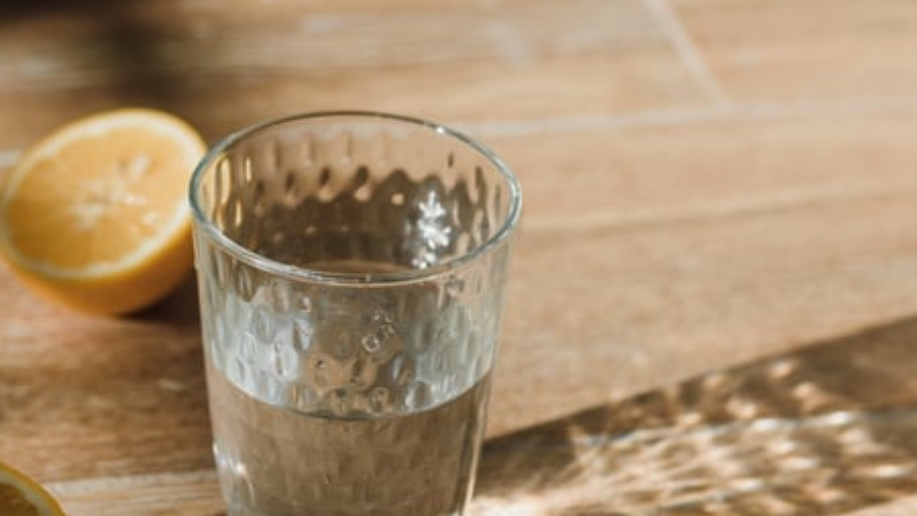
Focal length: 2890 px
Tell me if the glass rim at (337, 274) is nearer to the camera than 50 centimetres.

No

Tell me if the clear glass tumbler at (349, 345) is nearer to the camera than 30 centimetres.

No

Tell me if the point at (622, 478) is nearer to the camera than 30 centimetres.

No

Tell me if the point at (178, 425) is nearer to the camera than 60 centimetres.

No

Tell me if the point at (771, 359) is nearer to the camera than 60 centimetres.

No

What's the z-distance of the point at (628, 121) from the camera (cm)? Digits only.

97.1

